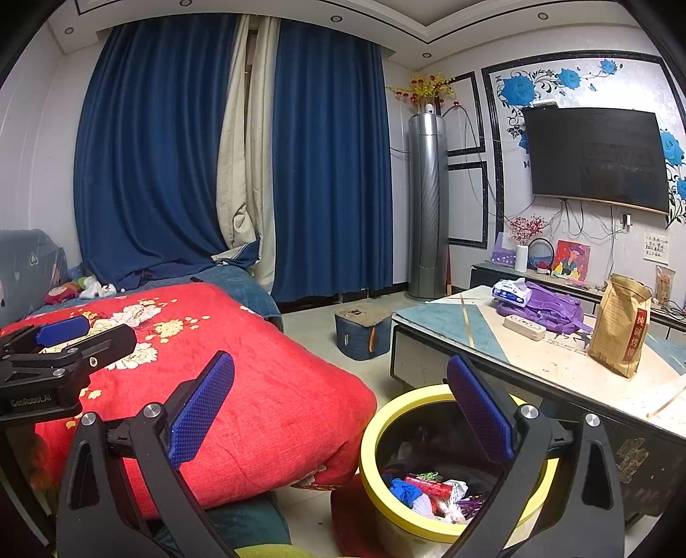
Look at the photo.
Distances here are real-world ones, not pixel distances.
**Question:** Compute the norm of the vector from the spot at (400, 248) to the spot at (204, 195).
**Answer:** 1.85m

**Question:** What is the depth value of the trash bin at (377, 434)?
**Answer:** 0.30m

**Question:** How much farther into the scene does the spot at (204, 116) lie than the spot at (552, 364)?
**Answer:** 0.94m

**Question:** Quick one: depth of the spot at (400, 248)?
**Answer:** 2.57m

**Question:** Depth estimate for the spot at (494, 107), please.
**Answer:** 1.70m

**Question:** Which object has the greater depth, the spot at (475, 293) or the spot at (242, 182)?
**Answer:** the spot at (242, 182)

